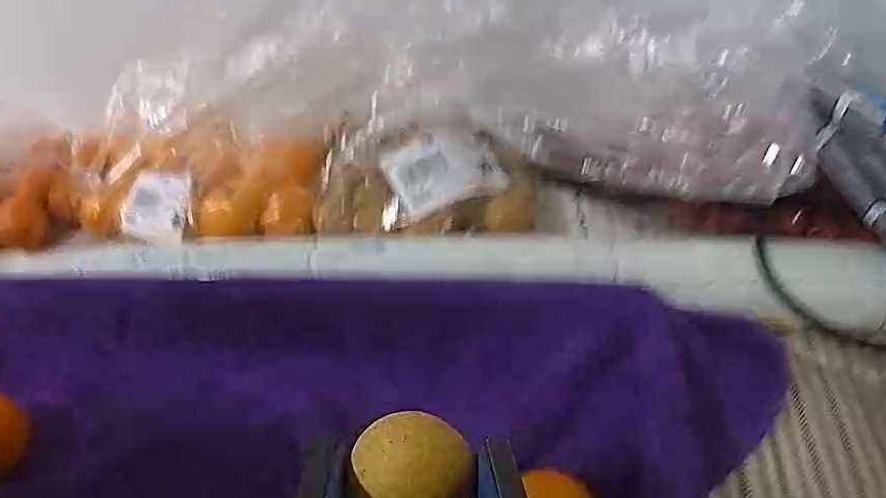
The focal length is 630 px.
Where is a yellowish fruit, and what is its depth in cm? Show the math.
Pixel: (411, 461)
Edges: (351, 471), (471, 483)
Span in pixels = √((471 − 351)² + (483 − 471)²) = 121 px
True span ≈ 2.2 cm
Distance from the camera = focal length × true span / span in pixels = 630 × 2.2 / 121 = 11.5 cm
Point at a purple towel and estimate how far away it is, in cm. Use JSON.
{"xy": [173, 402], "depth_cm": 24.6}
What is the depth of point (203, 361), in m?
0.258
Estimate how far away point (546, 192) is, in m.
0.314
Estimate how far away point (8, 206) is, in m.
0.358
